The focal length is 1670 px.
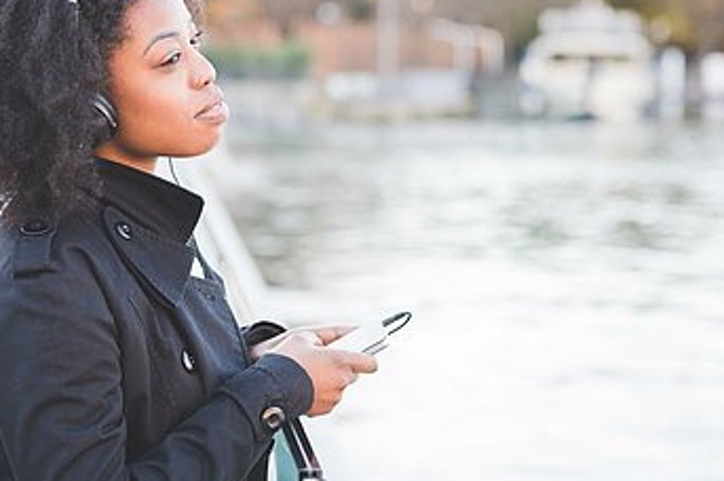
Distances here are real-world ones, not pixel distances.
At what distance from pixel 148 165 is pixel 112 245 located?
0.18m

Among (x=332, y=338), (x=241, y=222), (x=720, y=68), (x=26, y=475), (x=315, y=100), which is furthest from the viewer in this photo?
(x=720, y=68)

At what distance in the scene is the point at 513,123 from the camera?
4366cm

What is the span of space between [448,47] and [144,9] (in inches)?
2508

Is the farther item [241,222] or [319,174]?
[319,174]

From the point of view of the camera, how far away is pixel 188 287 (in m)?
2.04

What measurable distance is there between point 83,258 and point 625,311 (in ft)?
35.8

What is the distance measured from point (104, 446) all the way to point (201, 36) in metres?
0.62

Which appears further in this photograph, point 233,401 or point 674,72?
point 674,72

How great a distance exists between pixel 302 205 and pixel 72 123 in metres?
19.2

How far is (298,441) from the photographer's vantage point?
218cm

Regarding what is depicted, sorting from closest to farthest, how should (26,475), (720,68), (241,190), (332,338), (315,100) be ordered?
1. (26,475)
2. (332,338)
3. (241,190)
4. (315,100)
5. (720,68)

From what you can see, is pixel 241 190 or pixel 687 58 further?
pixel 687 58

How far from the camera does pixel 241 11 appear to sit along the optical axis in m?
55.0

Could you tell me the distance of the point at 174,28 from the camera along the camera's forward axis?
2.01 metres

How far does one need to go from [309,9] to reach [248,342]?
181ft

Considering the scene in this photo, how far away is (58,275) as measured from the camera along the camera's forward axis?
1.82m

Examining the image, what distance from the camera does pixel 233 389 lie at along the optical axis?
77.0 inches

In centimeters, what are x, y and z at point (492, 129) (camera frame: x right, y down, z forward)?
(315, -267, 4009)

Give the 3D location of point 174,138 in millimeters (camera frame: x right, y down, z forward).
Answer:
(-230, -125, 2035)

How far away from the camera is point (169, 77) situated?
2.01 meters

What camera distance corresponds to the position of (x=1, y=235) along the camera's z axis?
1922 millimetres

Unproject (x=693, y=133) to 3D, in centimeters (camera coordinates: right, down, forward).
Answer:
(770, -248, 3886)
